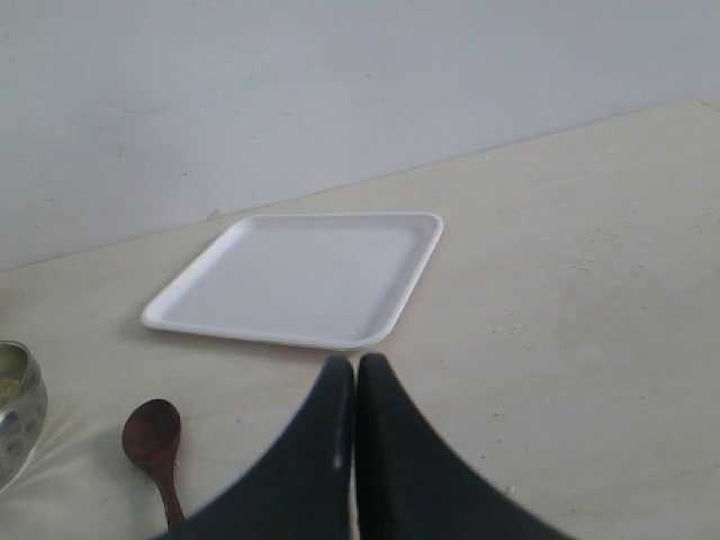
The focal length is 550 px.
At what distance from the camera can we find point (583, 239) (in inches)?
18.79

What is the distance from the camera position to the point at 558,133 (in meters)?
0.668

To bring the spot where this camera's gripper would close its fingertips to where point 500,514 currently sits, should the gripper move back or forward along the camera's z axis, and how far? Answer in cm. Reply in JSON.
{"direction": "back", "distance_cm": 5.6}

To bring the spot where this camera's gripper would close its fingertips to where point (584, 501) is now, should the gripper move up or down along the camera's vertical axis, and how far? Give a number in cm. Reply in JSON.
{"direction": "down", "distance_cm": 9.8}

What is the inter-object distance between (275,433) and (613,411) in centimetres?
21.4

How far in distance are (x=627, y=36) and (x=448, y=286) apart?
36.9 cm

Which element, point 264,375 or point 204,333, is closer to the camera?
point 264,375

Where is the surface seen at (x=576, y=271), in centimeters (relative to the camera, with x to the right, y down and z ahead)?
(17.3, 2.0, 44.2)

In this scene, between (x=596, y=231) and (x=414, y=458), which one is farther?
(x=596, y=231)

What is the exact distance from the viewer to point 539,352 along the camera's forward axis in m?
0.380

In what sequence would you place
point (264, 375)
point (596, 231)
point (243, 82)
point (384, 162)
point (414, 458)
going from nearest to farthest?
1. point (414, 458)
2. point (264, 375)
3. point (596, 231)
4. point (243, 82)
5. point (384, 162)

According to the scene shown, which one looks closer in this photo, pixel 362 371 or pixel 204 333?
pixel 362 371

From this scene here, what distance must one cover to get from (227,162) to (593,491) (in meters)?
0.525

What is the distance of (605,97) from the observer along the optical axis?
2.123ft

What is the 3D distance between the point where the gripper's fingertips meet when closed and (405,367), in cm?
28.6

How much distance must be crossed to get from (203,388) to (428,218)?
265mm

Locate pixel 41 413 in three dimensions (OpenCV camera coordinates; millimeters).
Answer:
(-240, 127, 425)

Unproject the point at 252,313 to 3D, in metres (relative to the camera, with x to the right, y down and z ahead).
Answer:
(-0.095, 0.060, 0.501)

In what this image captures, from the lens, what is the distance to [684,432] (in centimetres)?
30.5

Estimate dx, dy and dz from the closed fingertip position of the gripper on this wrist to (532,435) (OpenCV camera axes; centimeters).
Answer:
(10.3, 7.8, 20.6)

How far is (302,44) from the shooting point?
0.601 m

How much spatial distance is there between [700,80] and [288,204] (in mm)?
501

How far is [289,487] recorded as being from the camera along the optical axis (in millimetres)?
69

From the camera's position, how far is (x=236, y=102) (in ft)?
2.079

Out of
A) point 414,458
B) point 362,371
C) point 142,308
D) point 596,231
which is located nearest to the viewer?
point 414,458

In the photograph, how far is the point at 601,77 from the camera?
0.634m

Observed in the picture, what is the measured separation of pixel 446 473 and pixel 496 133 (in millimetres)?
632
